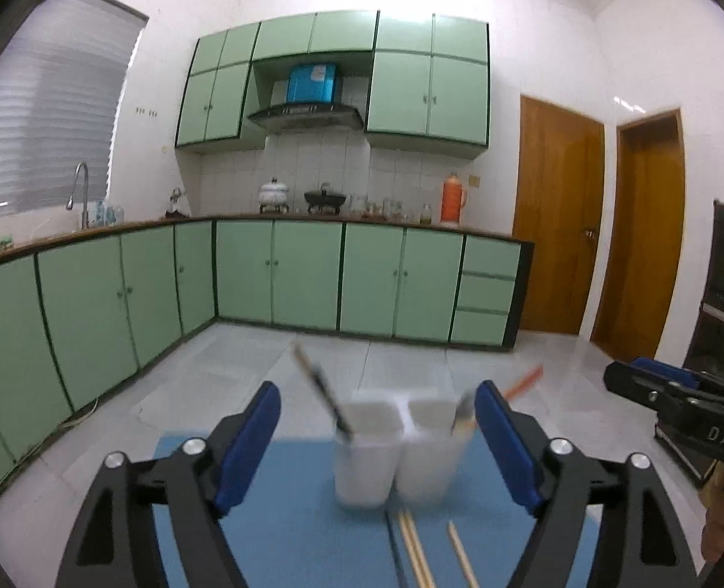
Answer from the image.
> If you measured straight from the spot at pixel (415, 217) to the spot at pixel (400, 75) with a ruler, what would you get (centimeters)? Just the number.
100.6
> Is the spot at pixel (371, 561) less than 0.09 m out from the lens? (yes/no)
No
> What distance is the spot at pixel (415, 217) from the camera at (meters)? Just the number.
2.016
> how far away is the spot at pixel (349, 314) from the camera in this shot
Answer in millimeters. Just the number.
1990
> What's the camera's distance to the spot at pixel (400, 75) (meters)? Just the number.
1.618
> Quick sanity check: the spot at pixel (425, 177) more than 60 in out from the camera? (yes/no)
Yes
